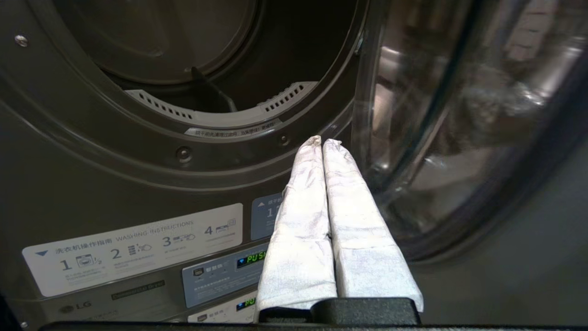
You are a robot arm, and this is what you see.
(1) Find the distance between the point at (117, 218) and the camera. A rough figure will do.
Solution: Approximately 40 centimetres.
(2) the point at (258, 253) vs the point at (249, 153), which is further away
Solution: The point at (258, 253) is further away.
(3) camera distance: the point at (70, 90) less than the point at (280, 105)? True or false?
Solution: True
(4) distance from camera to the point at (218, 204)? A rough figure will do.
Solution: Looks like 48 centimetres.
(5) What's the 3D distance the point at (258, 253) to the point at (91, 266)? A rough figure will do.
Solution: Close to 27 centimetres.
